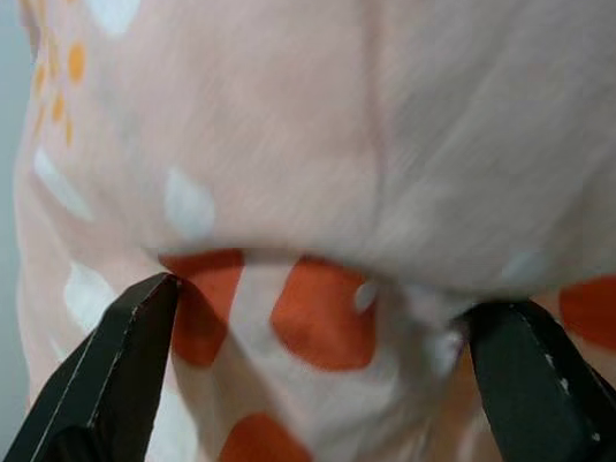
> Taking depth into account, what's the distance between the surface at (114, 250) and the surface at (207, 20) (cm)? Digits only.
7.2
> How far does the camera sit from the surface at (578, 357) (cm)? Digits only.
7.7
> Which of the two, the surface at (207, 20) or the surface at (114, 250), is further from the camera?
surface at (114, 250)
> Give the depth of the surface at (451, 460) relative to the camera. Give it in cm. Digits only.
11.1
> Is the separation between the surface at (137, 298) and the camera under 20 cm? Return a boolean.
true
